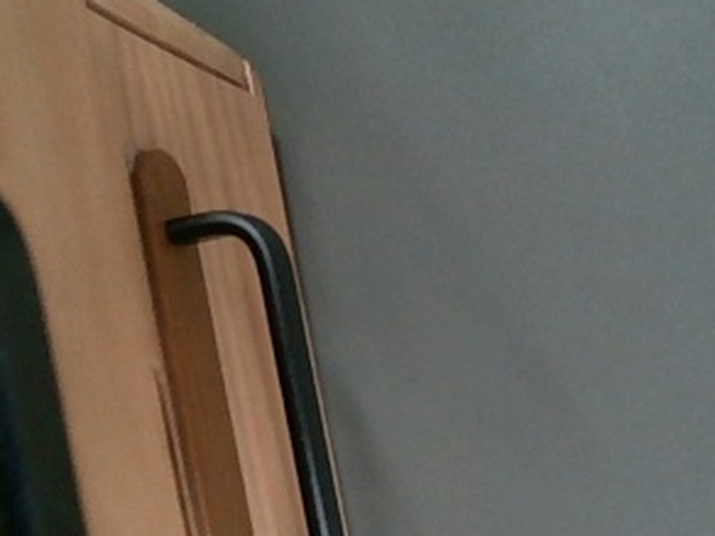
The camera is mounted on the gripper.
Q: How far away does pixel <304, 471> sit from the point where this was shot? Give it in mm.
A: Approx. 279 mm
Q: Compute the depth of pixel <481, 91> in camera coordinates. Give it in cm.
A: Approx. 38.5 cm
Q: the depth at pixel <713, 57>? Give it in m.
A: Approx. 0.362 m
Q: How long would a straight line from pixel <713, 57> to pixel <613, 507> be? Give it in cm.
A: Approx. 18.1 cm
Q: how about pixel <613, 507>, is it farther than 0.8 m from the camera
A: Nope
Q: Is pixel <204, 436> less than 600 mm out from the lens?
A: Yep
